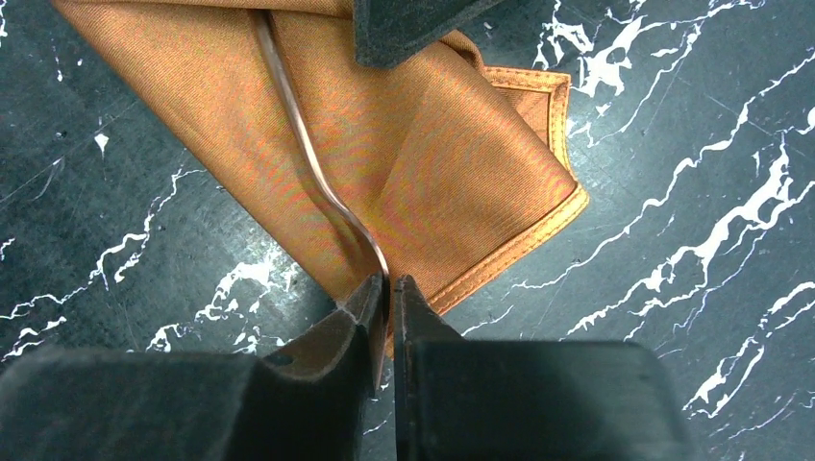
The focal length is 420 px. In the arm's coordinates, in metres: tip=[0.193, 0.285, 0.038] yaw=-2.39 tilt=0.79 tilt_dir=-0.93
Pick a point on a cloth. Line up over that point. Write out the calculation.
Cloth: at (439, 130)
Going straight down, the gripper lands at: (381, 271)
Gap right in the picture: about 0.019 m
Gap up in the picture: about 0.054 m
Picture right, in the arm's axes = (cos(yaw), sin(yaw)) = (cos(-2.39), sin(-2.39)) = (-0.731, -0.683)
Picture up, in the arm's axes = (-sin(yaw), cos(yaw)) = (0.683, -0.731)
Move = gap right * picture right + gap up * picture up = 0.019 * (-0.731, -0.683) + 0.054 * (0.683, -0.731) = (0.023, -0.052) m
Target = tip + move = (0.193, 0.285) + (0.023, -0.052) = (0.216, 0.233) m
Distance to move = sqrt(0.023^2 + (-0.052)^2) = 0.057 m
Lined up already (within 0.02 m)? 0.057 >= 0.02, so no
